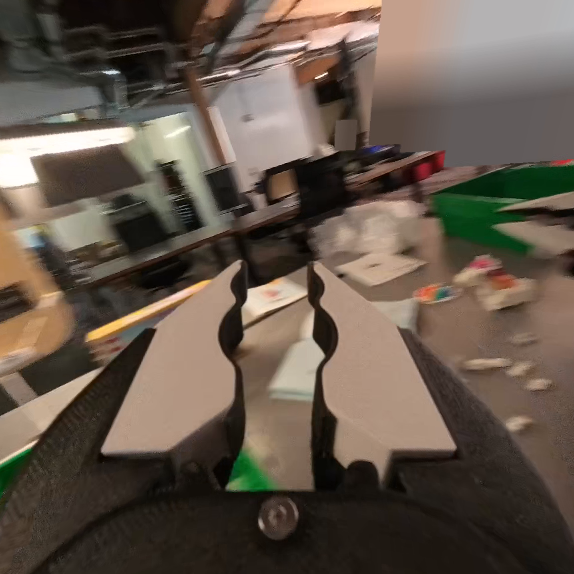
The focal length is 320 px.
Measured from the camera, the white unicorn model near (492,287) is 0.46 metres away.
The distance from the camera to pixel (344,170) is 2.41 metres.
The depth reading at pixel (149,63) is 4.70 metres.
